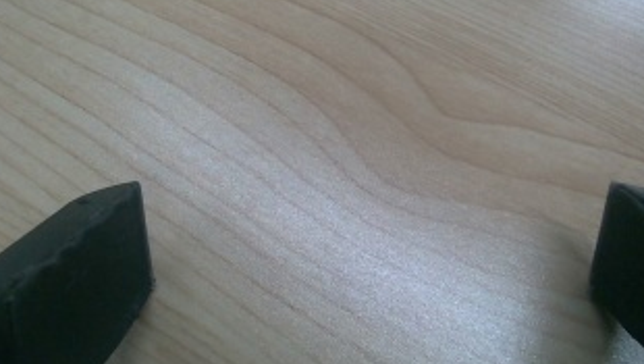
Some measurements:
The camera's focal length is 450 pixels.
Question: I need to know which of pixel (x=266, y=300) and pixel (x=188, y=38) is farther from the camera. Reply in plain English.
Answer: Farther: pixel (x=188, y=38)

